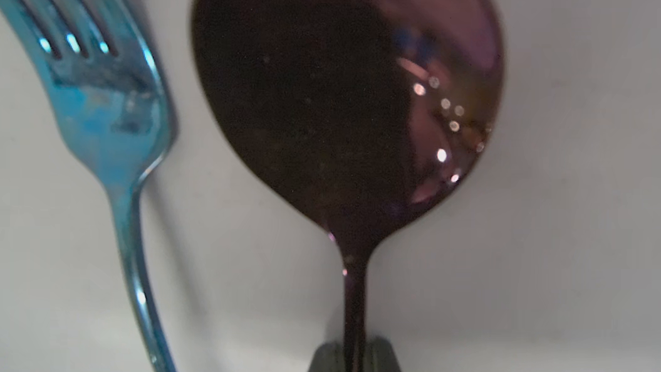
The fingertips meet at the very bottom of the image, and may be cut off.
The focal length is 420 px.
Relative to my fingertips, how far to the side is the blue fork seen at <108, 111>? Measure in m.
The TCP must translate sideways to align with the blue fork seen at <108, 111>, by 0.045 metres to the left.
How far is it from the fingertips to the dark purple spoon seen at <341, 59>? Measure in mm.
The distance separating the dark purple spoon seen at <341, 59> from the fingertips is 69 millimetres.
